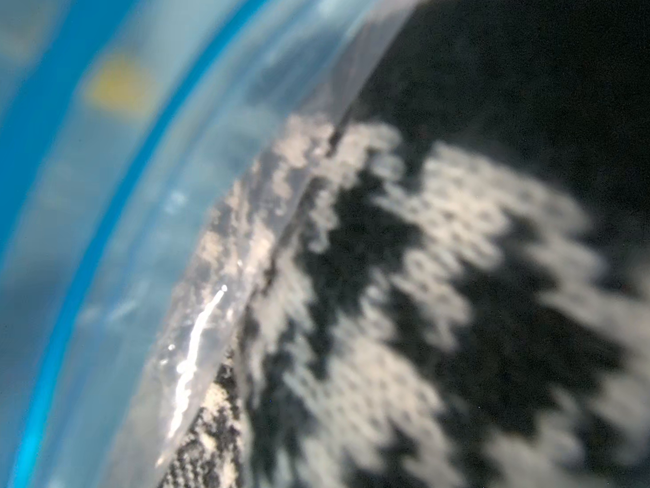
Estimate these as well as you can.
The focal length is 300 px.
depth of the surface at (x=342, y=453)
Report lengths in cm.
about 6.5 centimeters
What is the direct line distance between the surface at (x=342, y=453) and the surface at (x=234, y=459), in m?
about 0.077 meters
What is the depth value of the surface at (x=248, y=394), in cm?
about 12.0 centimeters
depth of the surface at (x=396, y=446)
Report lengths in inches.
about 3.4 inches
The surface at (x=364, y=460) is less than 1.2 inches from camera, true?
no
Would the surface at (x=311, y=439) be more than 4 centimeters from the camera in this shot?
yes
